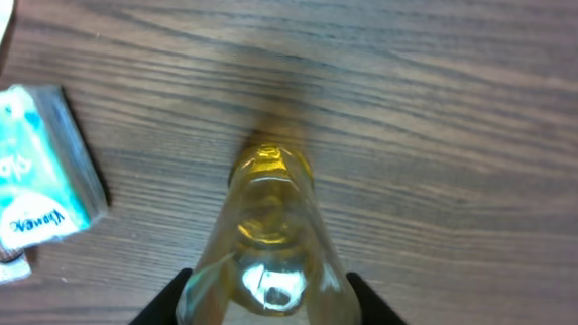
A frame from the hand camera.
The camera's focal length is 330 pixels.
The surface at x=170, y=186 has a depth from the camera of 0.18 meters.
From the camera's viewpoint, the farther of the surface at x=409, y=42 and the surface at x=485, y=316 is the surface at x=485, y=316.
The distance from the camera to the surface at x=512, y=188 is 0.19 meters.
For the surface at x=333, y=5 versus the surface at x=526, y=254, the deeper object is the surface at x=526, y=254.
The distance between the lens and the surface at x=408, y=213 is 0.19 meters.
